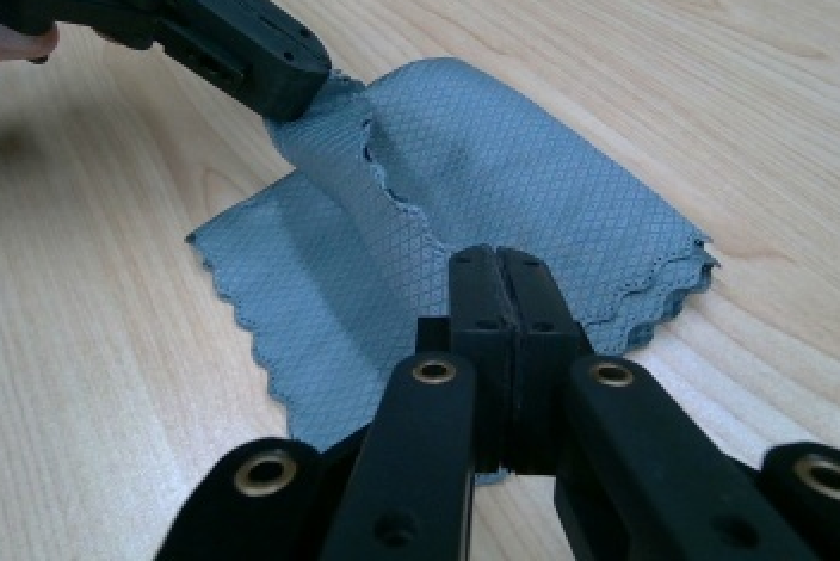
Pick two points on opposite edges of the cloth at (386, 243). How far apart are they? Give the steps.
Actual span ~ 13.1 cm
Opposite edges: (223, 296), (620, 168)
Apparent span = sqrt((620 - 223)**2 + (296 - 168)**2) = 417 px
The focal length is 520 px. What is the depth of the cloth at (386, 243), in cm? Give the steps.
Depth = focal length * actual span / apparent span = 520 * 13.1 / 417 = 16.3 cm
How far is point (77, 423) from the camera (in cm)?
14.3
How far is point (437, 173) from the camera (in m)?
0.174
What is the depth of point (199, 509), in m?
0.053
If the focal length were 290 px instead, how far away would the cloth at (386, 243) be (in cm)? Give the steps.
Depth = focal length * actual span / apparent span = 290 * 13.1 / 417 = 9.1 cm
